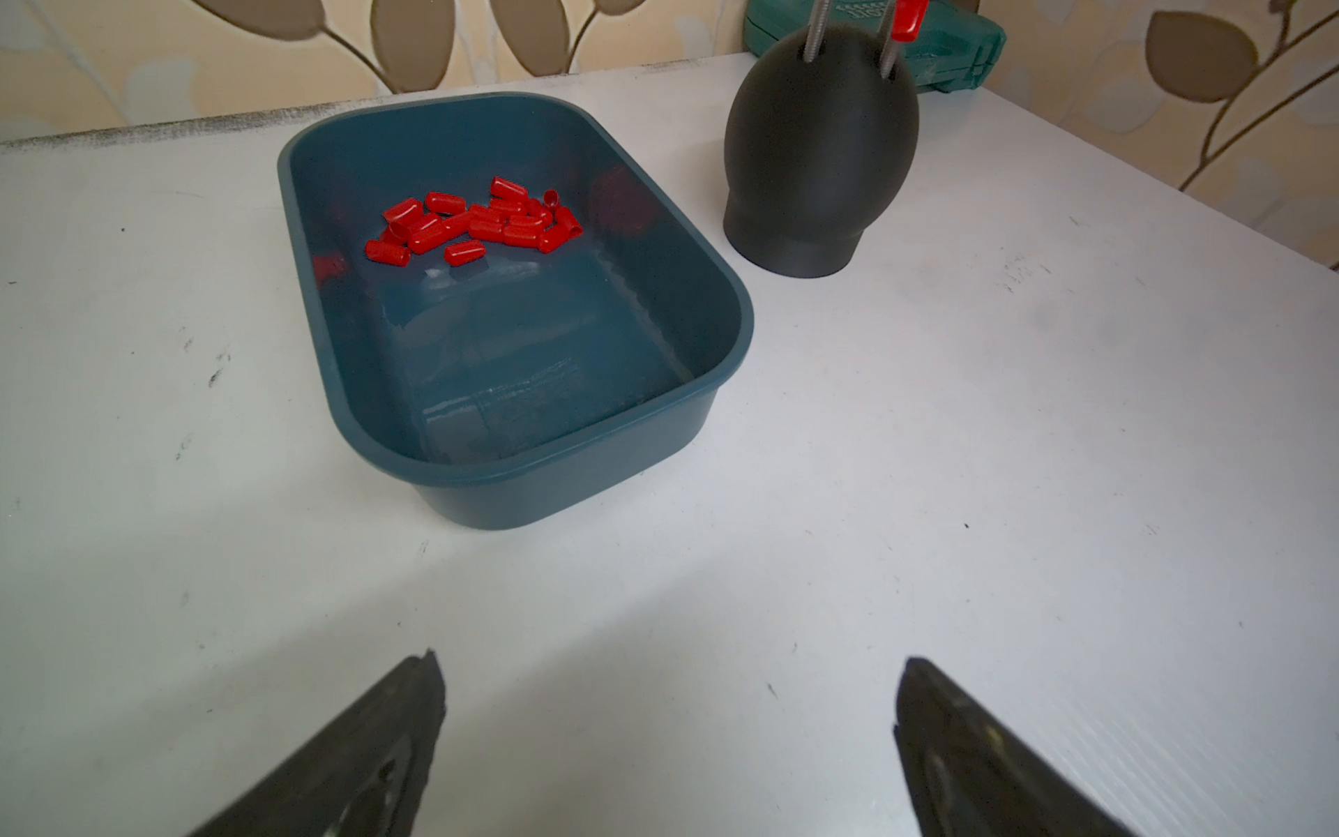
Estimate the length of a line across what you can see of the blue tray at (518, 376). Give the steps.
True span ≈ 16.4 cm
Edge pixels: (315, 347), (715, 252)
Apparent span = √((715 − 315)² + (347 − 252)²) = 411 px
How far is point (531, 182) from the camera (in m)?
0.323
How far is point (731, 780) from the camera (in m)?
0.161
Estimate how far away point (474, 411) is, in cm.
23.4
